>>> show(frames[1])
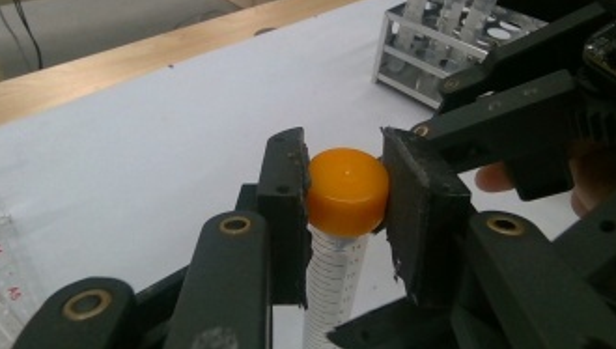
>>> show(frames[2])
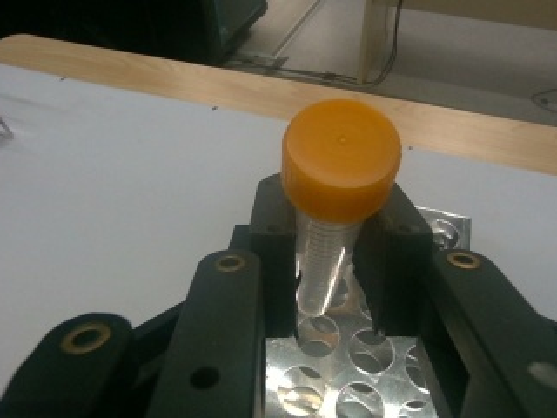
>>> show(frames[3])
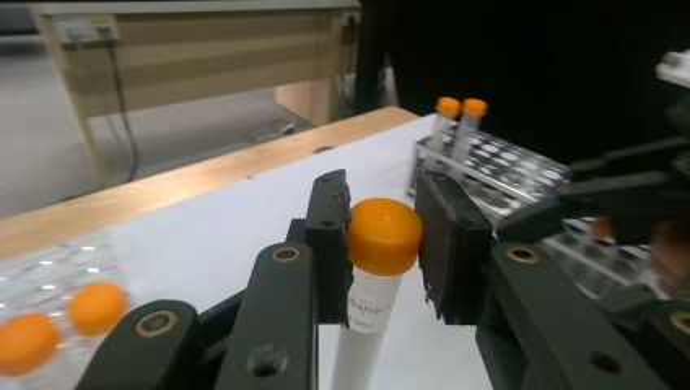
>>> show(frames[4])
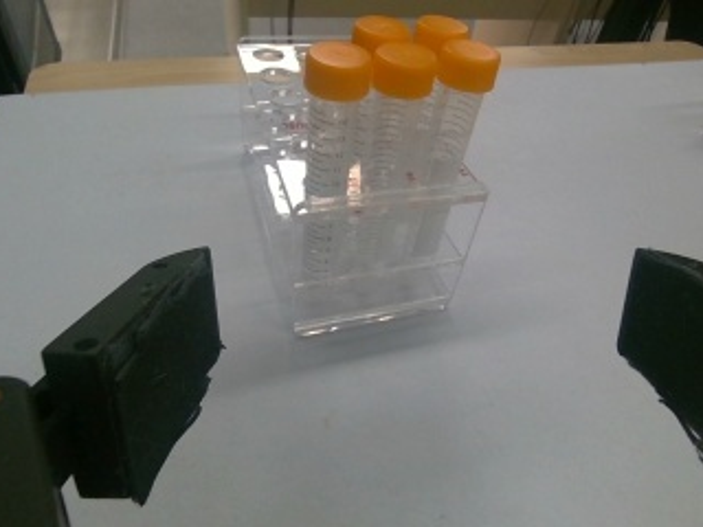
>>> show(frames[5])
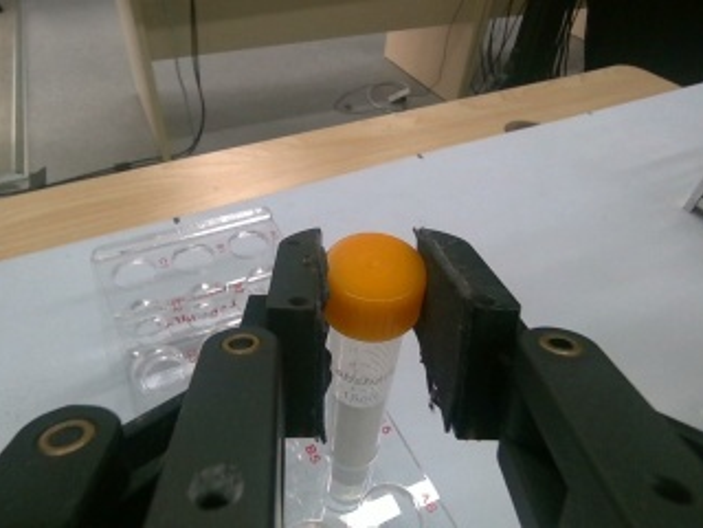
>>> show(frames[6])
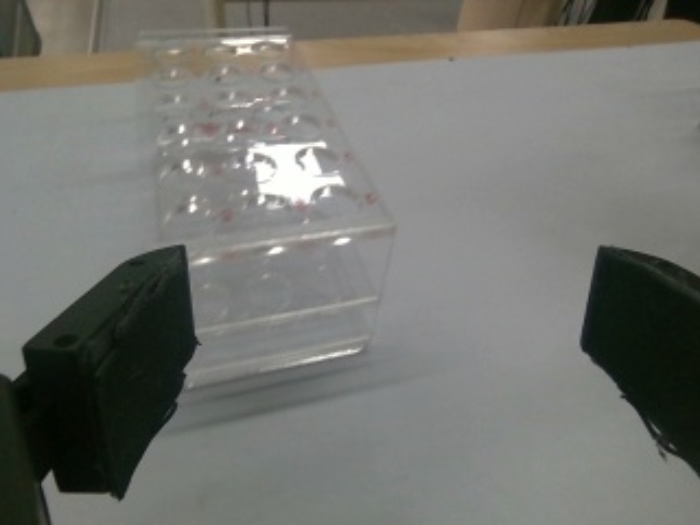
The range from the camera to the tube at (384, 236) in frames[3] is 0.095 meters.
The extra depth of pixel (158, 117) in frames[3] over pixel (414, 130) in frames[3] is 1.489 meters.
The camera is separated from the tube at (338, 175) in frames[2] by 0.062 meters.
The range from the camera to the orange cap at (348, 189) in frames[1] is 0.095 meters.
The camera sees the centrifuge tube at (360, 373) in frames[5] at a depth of 0.100 meters.
